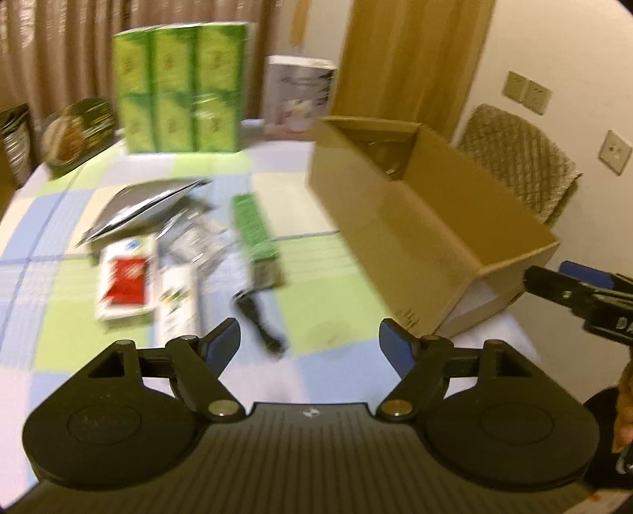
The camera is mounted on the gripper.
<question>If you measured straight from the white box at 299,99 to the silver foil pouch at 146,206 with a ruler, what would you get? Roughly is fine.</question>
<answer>I get 16 inches.</answer>
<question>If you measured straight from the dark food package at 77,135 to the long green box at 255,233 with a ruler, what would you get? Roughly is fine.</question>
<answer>I get 19 inches.</answer>
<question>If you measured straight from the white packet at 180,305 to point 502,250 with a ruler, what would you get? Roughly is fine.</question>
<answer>I get 17 inches.</answer>
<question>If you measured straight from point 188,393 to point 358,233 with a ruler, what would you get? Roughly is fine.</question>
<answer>I get 13 inches.</answer>
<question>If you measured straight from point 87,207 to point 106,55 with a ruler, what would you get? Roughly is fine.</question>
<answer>I get 46 inches.</answer>
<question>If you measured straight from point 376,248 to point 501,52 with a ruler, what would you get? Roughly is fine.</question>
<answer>I get 35 inches.</answer>
